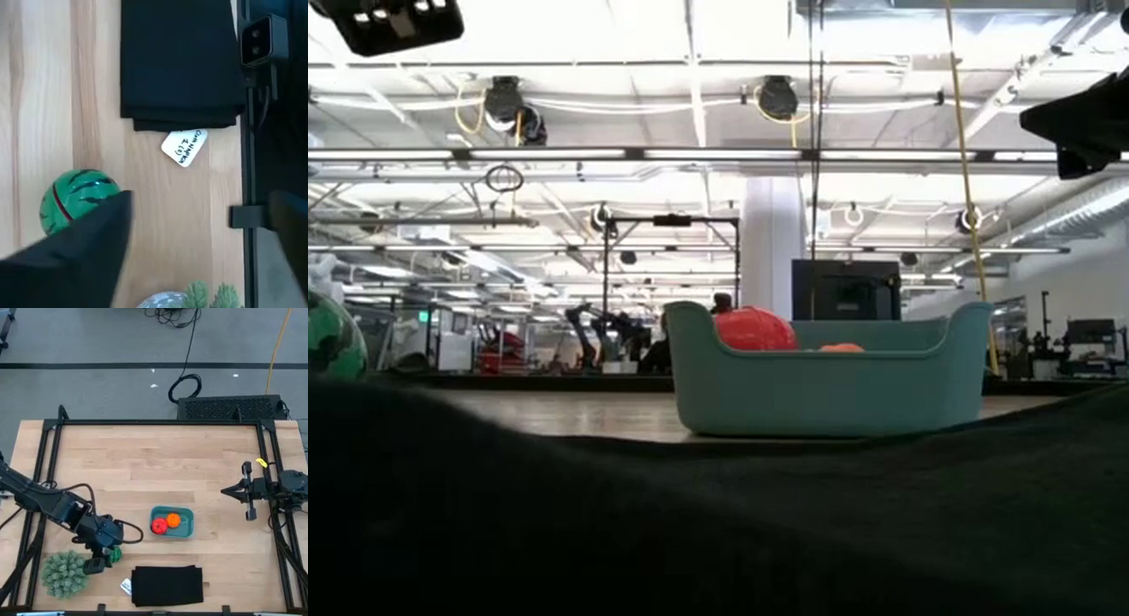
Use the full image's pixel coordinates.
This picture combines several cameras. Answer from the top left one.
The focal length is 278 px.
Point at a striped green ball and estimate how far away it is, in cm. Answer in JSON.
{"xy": [77, 201], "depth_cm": 18.9}
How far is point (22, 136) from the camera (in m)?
0.223
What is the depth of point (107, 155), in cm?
25.2
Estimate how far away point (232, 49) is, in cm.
28.6
